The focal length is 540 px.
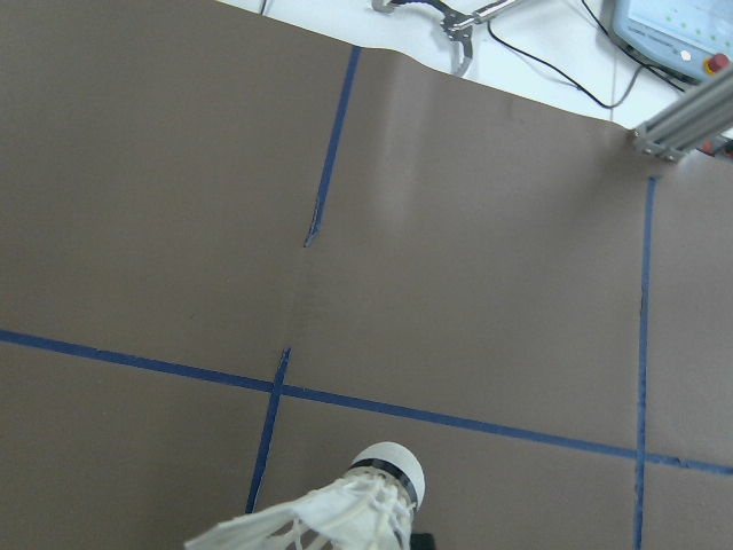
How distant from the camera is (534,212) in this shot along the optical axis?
62.5 centimetres

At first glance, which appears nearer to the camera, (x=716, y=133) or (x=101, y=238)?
(x=101, y=238)

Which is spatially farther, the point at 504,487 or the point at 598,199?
the point at 598,199

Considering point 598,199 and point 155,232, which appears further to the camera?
point 598,199

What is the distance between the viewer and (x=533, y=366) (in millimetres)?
580

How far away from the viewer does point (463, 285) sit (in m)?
0.585

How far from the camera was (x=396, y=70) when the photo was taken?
632 millimetres

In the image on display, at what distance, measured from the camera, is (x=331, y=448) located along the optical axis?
517 mm

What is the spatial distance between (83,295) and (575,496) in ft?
1.725

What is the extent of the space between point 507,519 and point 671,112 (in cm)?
49.0

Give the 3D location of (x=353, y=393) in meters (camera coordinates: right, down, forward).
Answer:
(-0.013, 0.107, 0.534)

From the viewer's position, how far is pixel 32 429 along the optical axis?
0.469 m

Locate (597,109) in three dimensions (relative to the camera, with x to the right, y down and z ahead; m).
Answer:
(0.336, -0.256, 0.784)

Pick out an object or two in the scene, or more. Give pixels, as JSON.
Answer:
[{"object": "ball", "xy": [356, 509]}]

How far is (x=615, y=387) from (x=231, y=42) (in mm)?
569

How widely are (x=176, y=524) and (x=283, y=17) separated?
1.959 ft

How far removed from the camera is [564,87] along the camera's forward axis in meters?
0.759

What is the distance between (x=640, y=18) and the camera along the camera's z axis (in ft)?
2.644
